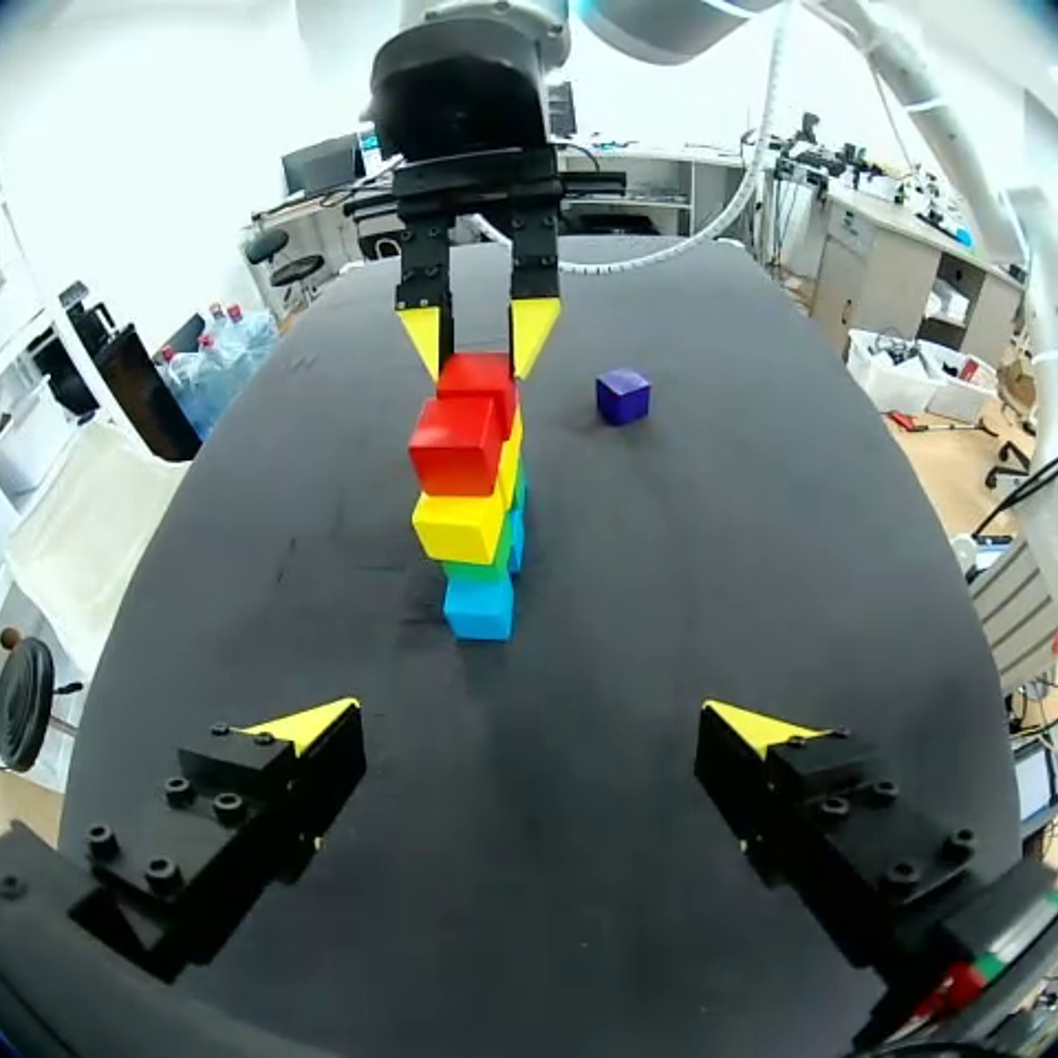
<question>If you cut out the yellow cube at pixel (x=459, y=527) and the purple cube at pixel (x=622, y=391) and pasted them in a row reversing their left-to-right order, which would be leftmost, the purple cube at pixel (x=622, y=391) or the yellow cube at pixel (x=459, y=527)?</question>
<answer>the purple cube</answer>
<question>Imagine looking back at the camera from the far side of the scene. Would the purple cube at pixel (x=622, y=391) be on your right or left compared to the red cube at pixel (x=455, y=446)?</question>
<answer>left</answer>
